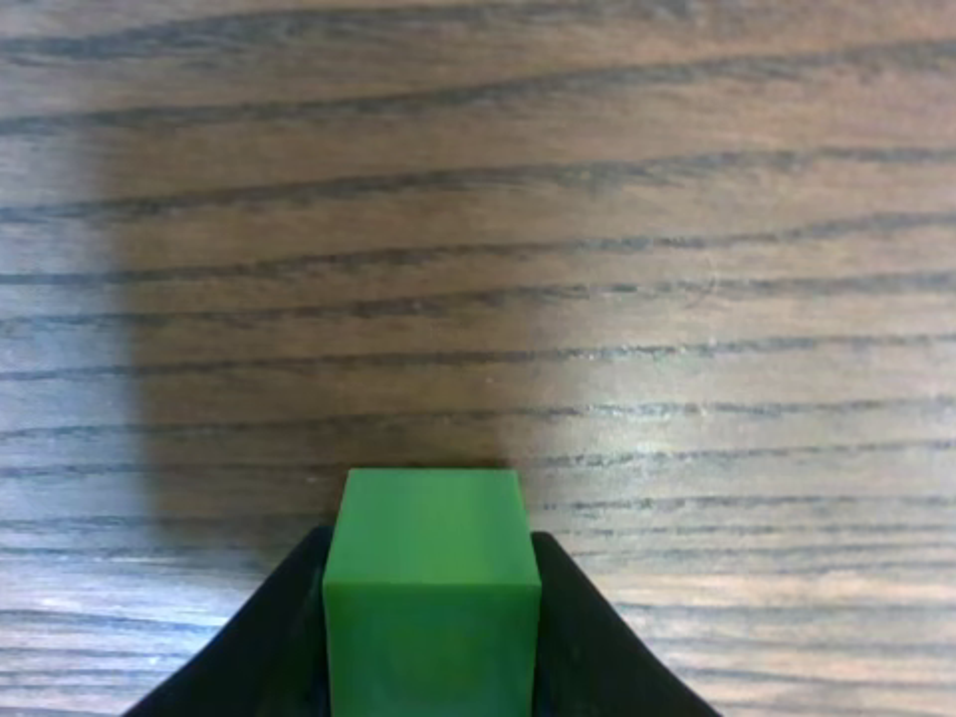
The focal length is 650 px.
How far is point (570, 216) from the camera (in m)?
0.09
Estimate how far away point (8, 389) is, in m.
0.10
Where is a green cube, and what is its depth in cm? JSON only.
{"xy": [433, 580], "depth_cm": 7.9}
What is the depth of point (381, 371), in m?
0.10
